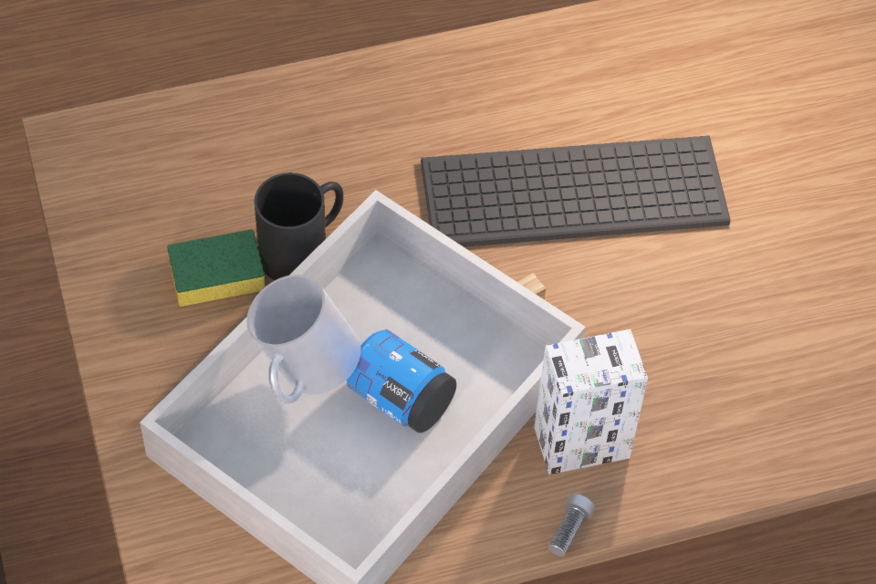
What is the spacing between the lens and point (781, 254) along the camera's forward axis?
2.34 meters

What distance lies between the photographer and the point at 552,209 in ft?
7.71

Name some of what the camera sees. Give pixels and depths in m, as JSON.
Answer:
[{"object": "sponge", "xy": [216, 267], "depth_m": 2.266}, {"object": "box", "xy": [589, 401], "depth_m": 2.050}]

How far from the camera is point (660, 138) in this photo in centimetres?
243.5

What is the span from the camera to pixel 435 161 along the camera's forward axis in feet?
7.82

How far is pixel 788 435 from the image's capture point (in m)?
2.20

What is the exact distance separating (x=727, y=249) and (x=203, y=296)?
62.2 cm

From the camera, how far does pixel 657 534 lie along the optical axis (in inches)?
83.90

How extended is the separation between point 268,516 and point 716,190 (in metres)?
0.71

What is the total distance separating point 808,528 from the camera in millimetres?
2972

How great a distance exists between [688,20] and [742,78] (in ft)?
0.37

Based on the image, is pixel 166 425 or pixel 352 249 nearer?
pixel 166 425

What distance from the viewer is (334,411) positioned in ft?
7.22

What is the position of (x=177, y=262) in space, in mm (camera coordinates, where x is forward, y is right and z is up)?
(2269, -300, 34)

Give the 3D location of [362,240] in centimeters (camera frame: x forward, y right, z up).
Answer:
(230.8, -8.8, 6.0)

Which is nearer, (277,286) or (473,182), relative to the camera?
(277,286)

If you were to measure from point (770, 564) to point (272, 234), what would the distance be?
109.5 centimetres

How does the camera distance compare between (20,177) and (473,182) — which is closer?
(473,182)
